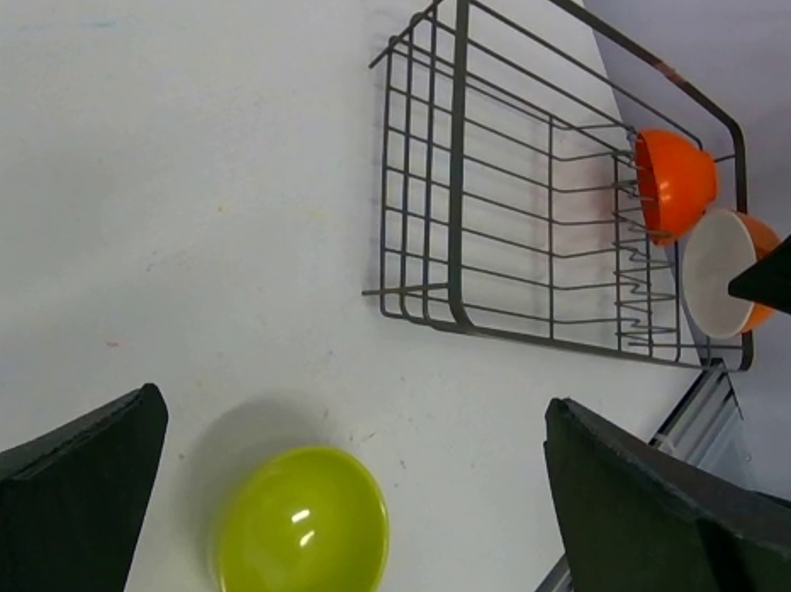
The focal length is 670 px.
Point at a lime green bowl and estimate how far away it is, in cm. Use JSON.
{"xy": [304, 528], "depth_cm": 41.1}
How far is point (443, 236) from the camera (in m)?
0.54
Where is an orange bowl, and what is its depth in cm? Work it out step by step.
Position in the image: (678, 173)
Endpoints: (672, 132), (683, 235)
Apparent size = √((683 − 672)² + (235 − 132)²) = 104 px
Physical size ≈ 9.4 cm
Distance from the camera = focal length × physical size ÷ apparent size = 670 × 9.4 ÷ 104 = 60.6 cm
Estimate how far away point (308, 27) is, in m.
0.47
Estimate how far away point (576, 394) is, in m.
0.64
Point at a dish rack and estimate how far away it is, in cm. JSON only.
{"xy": [515, 240], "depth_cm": 59.0}
